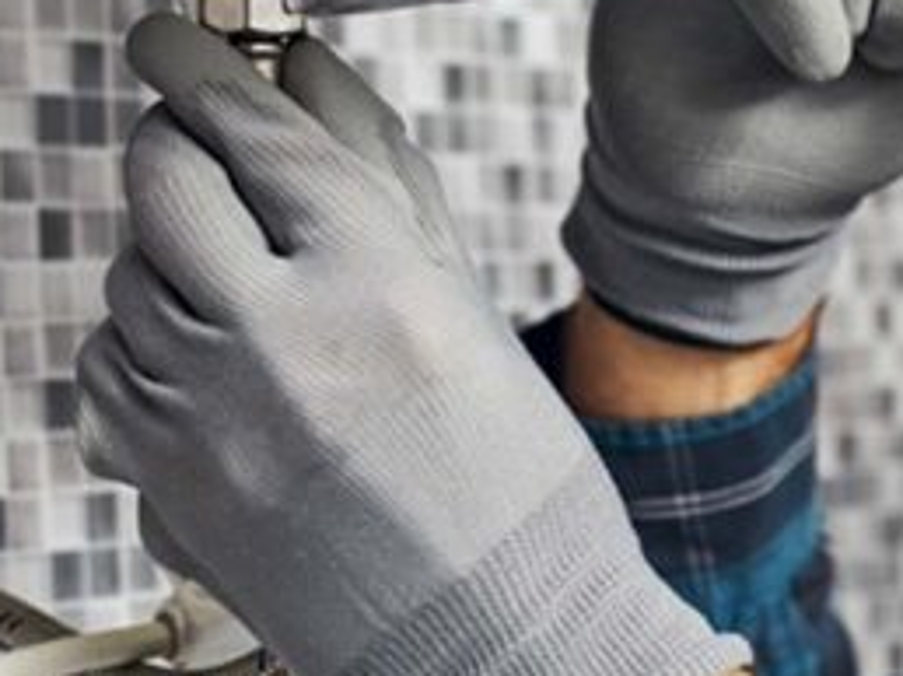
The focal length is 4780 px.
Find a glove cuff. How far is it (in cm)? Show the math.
Pixel: (698, 278)
Edges: (568, 253), (820, 299)
Apparent size = sqrt((820 - 568)^2 + (299 - 253)^2) = 256 px
Physical size: about 8.3 cm
Distance = focal length * physical size / apparent size = 4780 * 8.3 / 256 = 155.0 cm
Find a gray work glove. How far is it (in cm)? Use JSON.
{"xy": [810, 36], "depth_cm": 141.0}
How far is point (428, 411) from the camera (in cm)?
133.9
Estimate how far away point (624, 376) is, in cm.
160.2
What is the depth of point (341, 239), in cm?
133.9
